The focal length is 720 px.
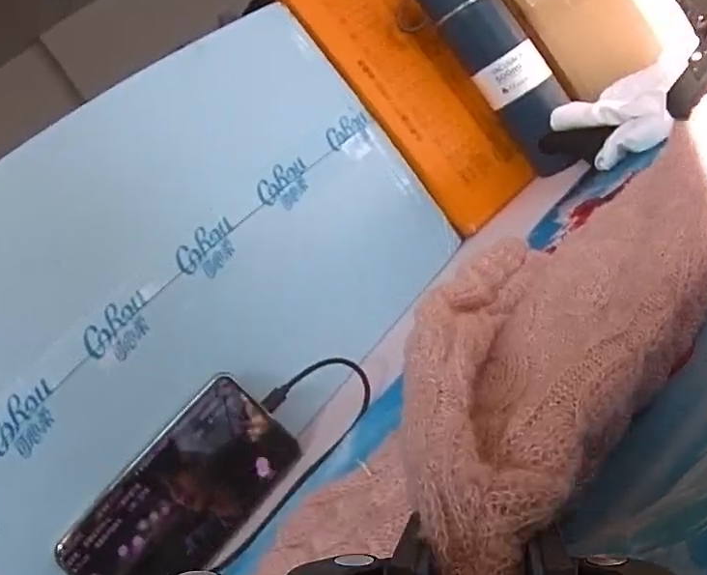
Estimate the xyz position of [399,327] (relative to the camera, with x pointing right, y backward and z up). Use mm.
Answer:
(34, -540, -30)

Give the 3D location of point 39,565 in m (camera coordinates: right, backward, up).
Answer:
(-0.188, -0.367, -0.152)

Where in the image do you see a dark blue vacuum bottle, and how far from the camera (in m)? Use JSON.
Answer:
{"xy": [484, 55], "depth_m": 0.607}

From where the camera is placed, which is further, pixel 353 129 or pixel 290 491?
pixel 353 129

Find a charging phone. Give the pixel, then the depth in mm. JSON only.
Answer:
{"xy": [185, 490], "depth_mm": 412}

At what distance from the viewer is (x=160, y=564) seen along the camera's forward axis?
0.390 m

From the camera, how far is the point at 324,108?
58.5cm

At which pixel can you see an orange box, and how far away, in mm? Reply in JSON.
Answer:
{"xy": [379, 37], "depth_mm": 630}

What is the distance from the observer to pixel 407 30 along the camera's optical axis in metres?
0.640

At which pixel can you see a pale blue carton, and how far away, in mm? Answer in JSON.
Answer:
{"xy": [127, 267], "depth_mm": 454}

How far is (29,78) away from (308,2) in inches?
154.11

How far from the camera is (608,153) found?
49.9cm

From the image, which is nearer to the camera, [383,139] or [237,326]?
[237,326]

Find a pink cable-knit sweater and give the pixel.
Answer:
(541, 354)

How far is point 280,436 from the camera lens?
446mm

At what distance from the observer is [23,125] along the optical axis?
12.573 ft

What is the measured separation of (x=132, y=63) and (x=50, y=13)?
627 mm

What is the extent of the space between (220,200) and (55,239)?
12.5 centimetres

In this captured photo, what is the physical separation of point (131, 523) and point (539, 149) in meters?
0.420

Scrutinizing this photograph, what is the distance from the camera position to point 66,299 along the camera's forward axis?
1.394 ft

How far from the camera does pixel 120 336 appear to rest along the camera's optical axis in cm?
43.7

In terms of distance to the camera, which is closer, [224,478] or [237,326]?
[224,478]
